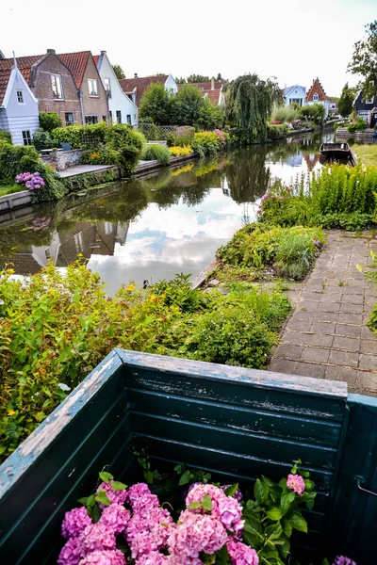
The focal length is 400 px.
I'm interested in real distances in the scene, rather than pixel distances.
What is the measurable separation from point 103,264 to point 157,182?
11804 mm

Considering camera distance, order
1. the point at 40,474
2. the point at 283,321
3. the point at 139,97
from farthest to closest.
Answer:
the point at 139,97 → the point at 283,321 → the point at 40,474

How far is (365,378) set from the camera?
3709mm

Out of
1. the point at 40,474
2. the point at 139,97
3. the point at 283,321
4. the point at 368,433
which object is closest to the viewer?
the point at 40,474

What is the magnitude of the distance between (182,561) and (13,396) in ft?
4.85

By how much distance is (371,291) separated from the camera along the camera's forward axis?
5.56 metres

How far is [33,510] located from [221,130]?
38.4 m

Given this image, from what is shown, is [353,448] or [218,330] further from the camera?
[218,330]

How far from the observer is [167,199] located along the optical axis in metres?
16.2

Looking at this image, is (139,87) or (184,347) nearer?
(184,347)

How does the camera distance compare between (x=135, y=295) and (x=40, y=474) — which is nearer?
(x=40, y=474)

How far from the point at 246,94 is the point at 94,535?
37.5 meters

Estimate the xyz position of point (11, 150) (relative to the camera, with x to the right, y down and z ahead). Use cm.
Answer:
(-689, -516, 1574)

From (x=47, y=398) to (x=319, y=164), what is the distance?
2442cm

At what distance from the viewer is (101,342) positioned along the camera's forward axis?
9.77ft

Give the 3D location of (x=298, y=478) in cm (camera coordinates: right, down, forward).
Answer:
(45, 81, 167)

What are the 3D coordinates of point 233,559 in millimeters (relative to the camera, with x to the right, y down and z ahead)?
(149, 923, 1343)

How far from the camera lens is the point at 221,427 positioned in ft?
6.11

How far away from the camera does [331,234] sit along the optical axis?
834 centimetres

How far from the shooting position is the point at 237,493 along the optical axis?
1.83m

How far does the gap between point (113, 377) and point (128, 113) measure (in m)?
37.3

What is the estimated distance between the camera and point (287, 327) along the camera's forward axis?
15.5ft

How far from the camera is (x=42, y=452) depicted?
1.40 metres
